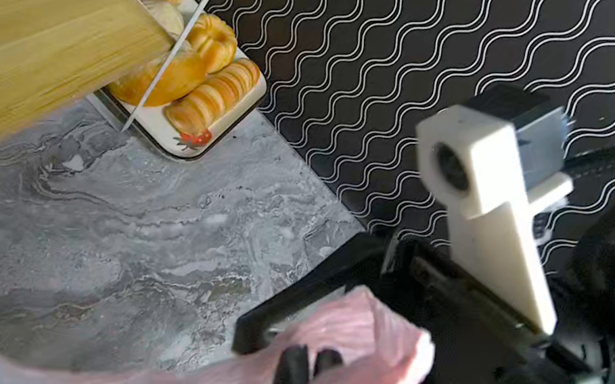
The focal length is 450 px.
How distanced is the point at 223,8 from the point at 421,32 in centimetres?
33.8

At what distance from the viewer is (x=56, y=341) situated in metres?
0.44

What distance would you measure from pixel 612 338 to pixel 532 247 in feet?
0.28

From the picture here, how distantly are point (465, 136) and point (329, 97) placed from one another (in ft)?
1.94

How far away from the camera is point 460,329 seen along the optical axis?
0.617 feet

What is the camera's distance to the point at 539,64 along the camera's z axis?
0.56 m

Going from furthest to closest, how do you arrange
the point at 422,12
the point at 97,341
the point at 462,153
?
1. the point at 422,12
2. the point at 97,341
3. the point at 462,153

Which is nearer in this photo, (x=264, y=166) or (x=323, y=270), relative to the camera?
(x=323, y=270)

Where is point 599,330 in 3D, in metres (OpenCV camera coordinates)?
(0.132, 0.057, 0.214)

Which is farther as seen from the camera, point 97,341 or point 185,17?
point 185,17

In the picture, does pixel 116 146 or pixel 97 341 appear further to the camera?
pixel 116 146

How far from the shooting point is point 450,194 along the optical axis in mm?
177

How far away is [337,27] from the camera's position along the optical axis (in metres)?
0.66

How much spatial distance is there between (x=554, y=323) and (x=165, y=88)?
515 mm

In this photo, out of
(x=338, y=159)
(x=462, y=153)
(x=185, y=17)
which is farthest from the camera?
(x=338, y=159)

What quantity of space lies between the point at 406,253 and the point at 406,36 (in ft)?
1.52

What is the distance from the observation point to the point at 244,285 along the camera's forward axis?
1.931 feet

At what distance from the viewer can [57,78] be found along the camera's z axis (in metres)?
0.36

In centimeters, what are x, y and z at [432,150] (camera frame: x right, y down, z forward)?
(4.8, -1.6, 17.4)

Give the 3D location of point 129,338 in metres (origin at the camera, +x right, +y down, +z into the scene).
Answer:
(-0.176, 0.131, 0.481)

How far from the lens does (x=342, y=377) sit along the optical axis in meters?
0.09

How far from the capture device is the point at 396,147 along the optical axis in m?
0.72

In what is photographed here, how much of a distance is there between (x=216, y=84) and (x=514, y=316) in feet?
1.84
